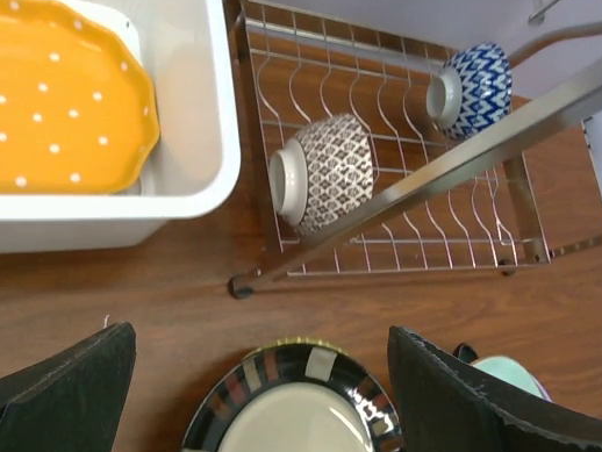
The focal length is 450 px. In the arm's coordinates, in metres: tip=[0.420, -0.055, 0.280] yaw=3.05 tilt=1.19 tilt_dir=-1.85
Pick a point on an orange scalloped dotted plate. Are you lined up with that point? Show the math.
Orange scalloped dotted plate: at (30, 100)
Spot straight below the gripper: (139, 373)
Offset right in the picture ≈ -0.109 m
Offset up in the picture ≈ 0.202 m
Picture right, in the arm's axes = (cos(yaw), sin(yaw)) = (cos(3.05), sin(3.05)) = (-0.996, 0.091)
Picture up, in the arm's axes = (-sin(yaw), cos(yaw)) = (-0.091, -0.996)
Move = offset right × picture right + offset up × picture up = -0.109 × (-0.996, 0.091) + 0.202 × (-0.091, -0.996) = (0.090, -0.211) m
Goal = tip + move = (0.420, -0.055) + (0.090, -0.211) = (0.510, -0.266) m
Length of the move = √(0.090² + (-0.211)²) = 0.229 m
Lined up (within 0.02 m)? 0.229 ≥ 0.02, so no
